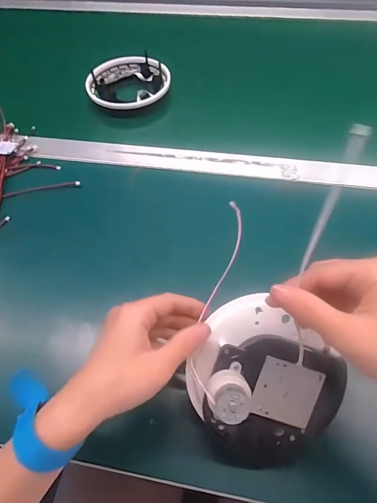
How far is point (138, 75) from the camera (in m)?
0.551
